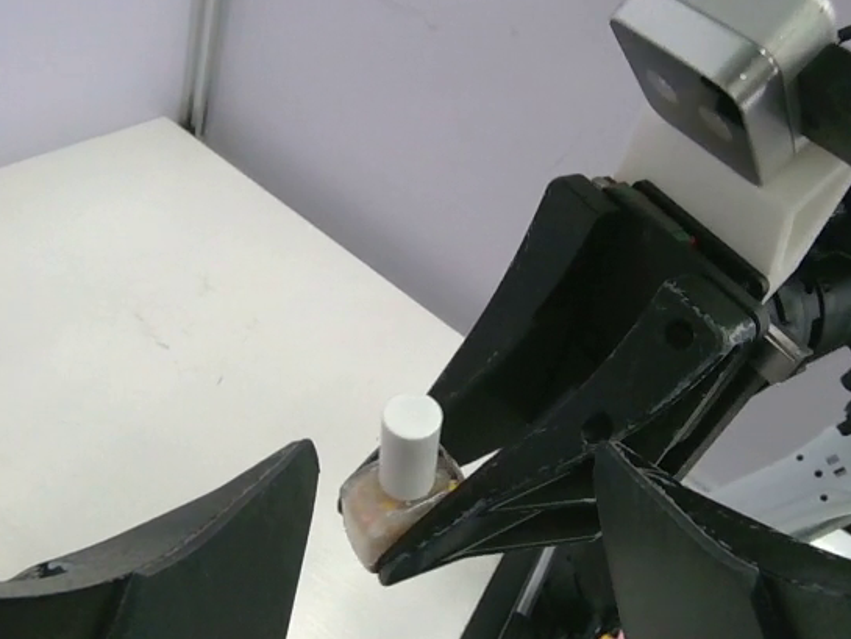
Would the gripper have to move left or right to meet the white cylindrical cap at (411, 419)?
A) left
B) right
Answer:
A
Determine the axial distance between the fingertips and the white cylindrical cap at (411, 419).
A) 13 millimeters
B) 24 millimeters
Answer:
A
